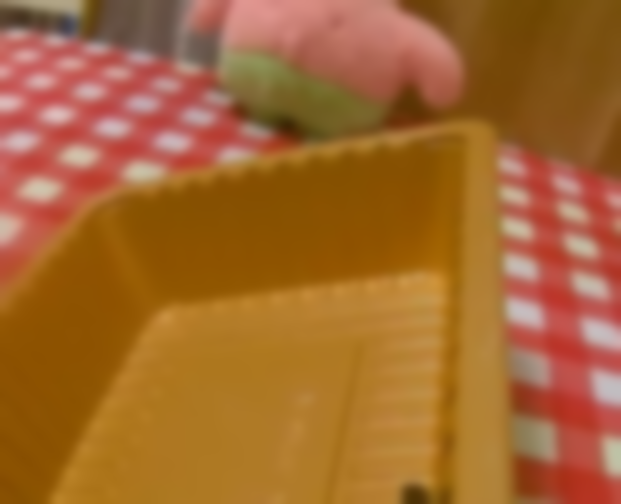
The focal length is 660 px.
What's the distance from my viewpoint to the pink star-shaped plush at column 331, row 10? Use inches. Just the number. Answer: 19.6
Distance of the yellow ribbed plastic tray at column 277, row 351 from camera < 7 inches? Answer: No
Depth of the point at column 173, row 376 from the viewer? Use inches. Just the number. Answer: 10.8
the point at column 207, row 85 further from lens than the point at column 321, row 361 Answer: Yes
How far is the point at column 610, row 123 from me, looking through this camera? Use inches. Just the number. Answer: 23.4
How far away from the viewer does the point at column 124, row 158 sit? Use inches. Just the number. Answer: 19.2
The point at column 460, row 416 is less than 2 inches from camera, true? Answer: No
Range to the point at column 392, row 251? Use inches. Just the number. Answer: 11.6
